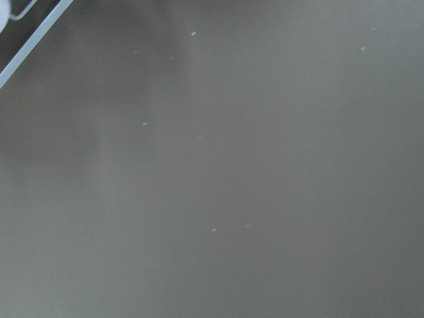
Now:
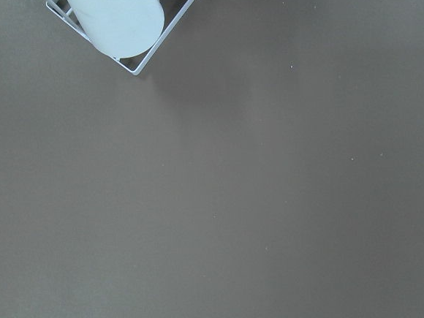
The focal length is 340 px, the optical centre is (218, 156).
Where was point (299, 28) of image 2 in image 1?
[154, 80]
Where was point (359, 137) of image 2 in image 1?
[221, 205]
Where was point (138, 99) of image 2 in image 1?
out of view
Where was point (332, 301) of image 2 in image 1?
out of view
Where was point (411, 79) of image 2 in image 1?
[282, 139]
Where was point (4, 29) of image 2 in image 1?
out of view
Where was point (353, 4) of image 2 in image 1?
[216, 54]
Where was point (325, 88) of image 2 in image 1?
[183, 148]
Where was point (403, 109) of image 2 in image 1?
[273, 173]
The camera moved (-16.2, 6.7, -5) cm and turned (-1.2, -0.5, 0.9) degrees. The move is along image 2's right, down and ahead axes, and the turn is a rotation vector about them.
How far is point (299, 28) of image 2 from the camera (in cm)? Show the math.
Same point in image 1: (154, 80)
Lens distortion: small
With the camera's turn undone = (154, 80) rotated by (1.2, 0.5, -0.9) degrees = (156, 74)
Shift in x = 156 − 299 = -143 px
Pixels from centre = 156 − 218 = -62 px
Depth = (focal length × move right − pixels from centre × move ahead) ÷ shift = (340 × (-16.2) − (-62) × (-5)) ÷ (-143) = (-5508 − 310) ÷ (-143) = -5818 ÷ (-143) = 40.7 cm
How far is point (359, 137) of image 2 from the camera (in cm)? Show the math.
Same point in image 1: (221, 205)
Lens distortion: small
With the camera's turn undone = (221, 205) rotated by (1.2, 0.5, -0.9) degrees = (225, 198)
Shift in x = 225 − 359 = -134 px
Pixels from centre = 225 − 218 = 7 px
Depth = (focal length × move right − pixels from centre × move ahead) ÷ shift = (340 × (-16.2) − 7 × (-5)) ÷ (-134) = (-5508 − (-35)) ÷ (-134) = -5473 ÷ (-134) = 40.8 cm
